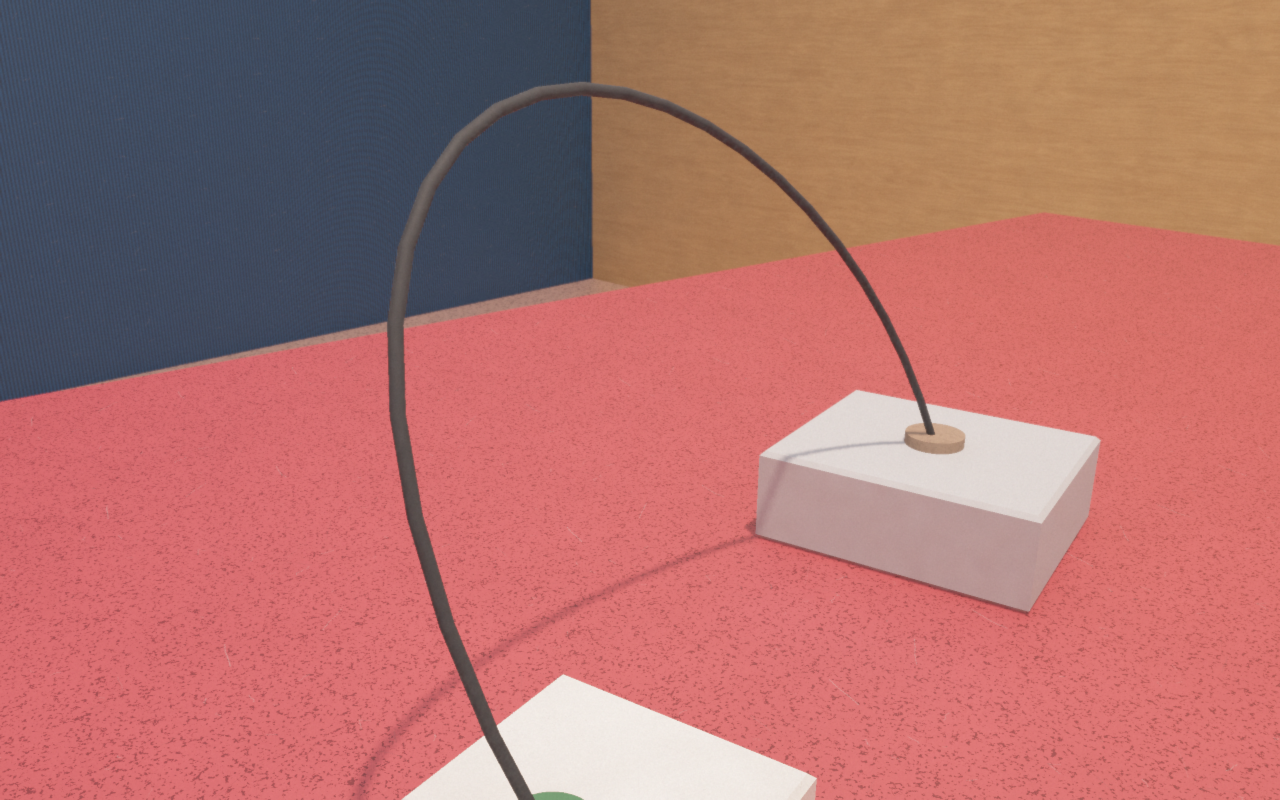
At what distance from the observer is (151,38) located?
9.101 feet

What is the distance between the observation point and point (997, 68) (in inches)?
111.57

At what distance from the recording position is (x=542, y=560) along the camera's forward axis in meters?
0.450

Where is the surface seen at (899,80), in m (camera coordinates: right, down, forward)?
(0.742, -0.914, 3.040)

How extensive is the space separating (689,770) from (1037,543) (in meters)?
0.185

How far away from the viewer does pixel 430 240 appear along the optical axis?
3.550 meters

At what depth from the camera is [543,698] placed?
31.4 cm

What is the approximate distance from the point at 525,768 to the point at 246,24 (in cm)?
308.0

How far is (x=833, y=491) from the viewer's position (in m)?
0.444

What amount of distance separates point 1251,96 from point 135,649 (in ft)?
8.893

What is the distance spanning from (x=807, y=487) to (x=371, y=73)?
3.116 m

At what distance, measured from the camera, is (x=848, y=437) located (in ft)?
1.557

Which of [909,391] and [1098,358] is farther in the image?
[1098,358]

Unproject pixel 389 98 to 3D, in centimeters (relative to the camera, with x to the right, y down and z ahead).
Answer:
(-78.1, -94.0, 331.5)

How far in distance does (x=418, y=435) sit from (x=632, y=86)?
336.9 centimetres

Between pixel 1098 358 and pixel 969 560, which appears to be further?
pixel 1098 358

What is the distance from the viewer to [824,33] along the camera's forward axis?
317.4 cm

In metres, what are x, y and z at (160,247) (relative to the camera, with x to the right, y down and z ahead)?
(-1.316, -0.418, 2.917)

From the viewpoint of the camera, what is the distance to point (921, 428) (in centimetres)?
47.2

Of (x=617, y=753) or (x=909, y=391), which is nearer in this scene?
(x=617, y=753)

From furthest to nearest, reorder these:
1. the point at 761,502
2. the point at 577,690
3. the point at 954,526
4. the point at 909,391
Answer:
the point at 909,391 > the point at 761,502 > the point at 954,526 > the point at 577,690

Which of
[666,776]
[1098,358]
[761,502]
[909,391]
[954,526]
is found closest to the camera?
[666,776]

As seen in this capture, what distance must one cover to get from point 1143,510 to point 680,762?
1.038ft
